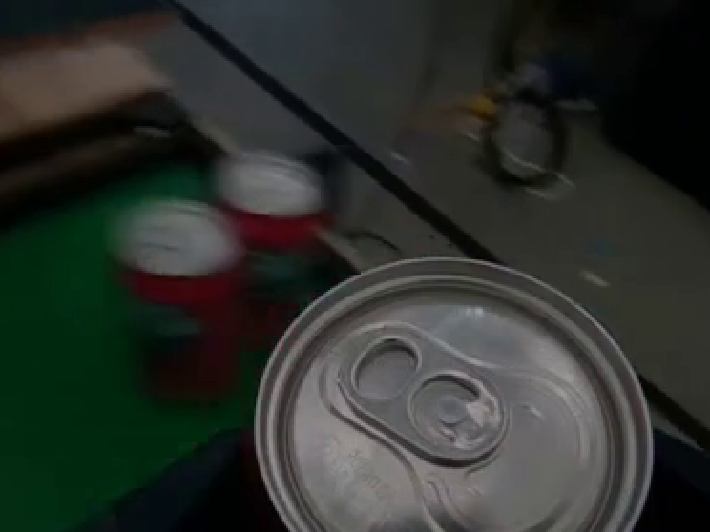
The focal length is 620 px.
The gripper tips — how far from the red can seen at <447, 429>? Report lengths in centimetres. Looks like 2.5 cm.
